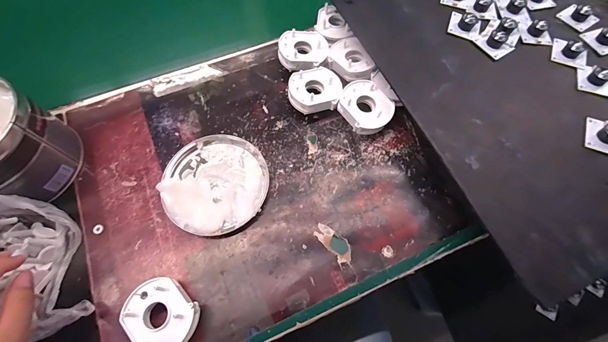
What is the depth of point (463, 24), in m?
0.403
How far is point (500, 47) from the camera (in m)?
0.388
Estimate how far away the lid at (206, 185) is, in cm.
36.6
